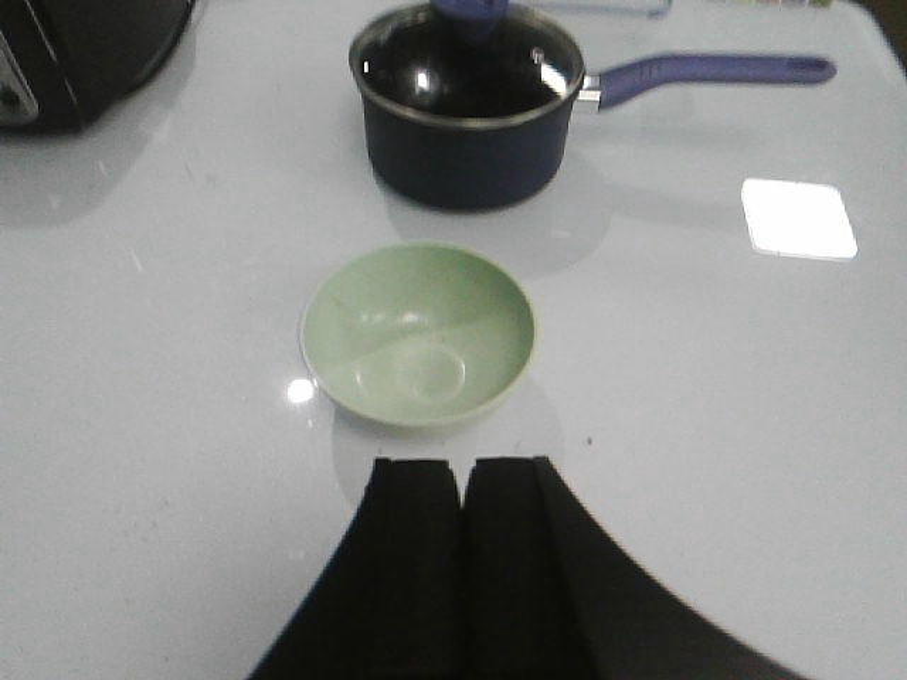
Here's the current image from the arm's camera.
Suppose something hits the toaster on the side opposite the saucepan. Does the toaster move left or right in the image? right
Suppose the toaster moved straight down the image without any sideways drift. Would it end up in the left half of the frame? yes
